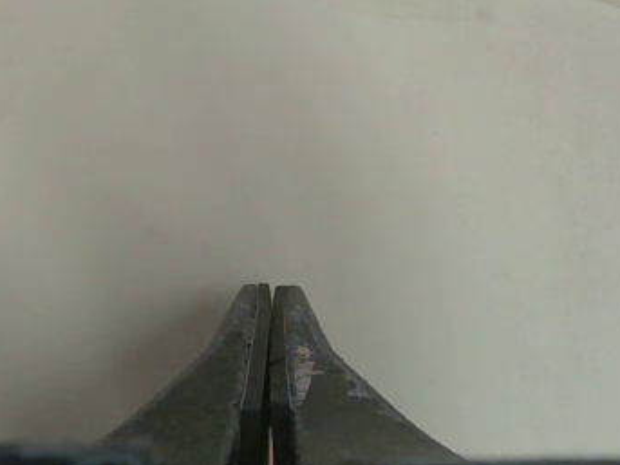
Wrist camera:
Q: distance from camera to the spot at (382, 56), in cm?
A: 16.7 cm
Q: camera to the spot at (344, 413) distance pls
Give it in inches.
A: 3.4 in
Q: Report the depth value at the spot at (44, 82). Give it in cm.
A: 15.3 cm
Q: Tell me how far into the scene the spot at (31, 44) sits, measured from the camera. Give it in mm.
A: 153 mm
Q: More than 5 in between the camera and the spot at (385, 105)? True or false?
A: true
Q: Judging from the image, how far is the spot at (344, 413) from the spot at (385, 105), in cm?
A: 9.2 cm
